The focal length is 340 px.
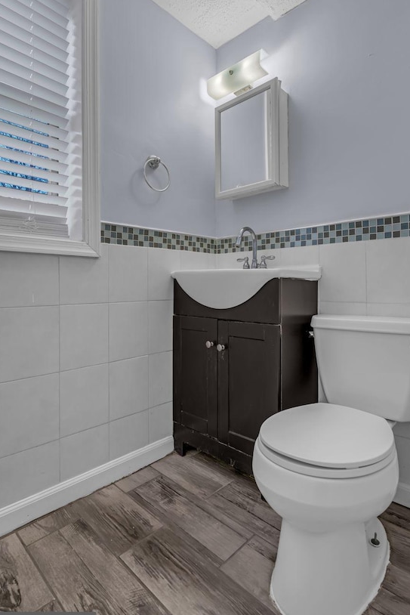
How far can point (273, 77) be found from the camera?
5.76 ft

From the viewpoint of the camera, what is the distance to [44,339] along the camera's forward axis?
4.57ft

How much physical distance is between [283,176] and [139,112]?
2.61 feet

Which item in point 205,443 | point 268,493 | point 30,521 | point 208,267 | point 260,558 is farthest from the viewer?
point 208,267

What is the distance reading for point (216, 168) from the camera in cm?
199

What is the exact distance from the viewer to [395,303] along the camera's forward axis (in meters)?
1.37

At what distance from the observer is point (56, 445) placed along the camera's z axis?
1.44 metres

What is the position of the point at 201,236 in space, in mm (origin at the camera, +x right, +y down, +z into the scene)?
(-20, -428, 2013)

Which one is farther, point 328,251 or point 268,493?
point 328,251

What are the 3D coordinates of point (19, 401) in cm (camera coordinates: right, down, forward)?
(-69, 35, 134)

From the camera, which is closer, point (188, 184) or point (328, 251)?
point (328, 251)

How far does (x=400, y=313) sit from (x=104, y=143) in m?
1.49

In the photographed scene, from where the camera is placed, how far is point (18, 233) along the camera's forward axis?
134 cm

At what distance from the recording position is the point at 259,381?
4.71 feet

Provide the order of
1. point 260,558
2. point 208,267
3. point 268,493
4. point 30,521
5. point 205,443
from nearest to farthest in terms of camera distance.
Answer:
1. point 268,493
2. point 260,558
3. point 30,521
4. point 205,443
5. point 208,267

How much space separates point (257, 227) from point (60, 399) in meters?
1.28

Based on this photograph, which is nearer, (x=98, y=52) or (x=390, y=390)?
(x=390, y=390)

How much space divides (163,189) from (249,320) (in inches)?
34.3

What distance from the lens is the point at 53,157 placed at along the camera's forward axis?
56.7 inches

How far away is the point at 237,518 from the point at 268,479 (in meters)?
0.52

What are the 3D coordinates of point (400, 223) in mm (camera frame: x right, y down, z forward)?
(800, -346, 1346)

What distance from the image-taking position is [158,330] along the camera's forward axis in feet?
5.82

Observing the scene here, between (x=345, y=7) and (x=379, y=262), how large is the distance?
1.19 metres
